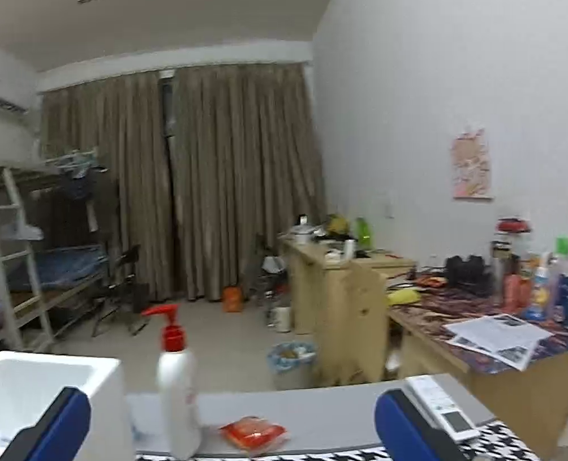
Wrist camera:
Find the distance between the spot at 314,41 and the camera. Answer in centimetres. 365.0 centimetres
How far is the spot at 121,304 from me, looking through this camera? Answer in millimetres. 3187 millimetres
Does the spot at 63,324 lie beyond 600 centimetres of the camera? no
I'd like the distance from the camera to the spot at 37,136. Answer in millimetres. 3369 millimetres
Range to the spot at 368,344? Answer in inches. 45.8 inches
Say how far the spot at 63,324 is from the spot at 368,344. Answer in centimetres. 271.0 centimetres
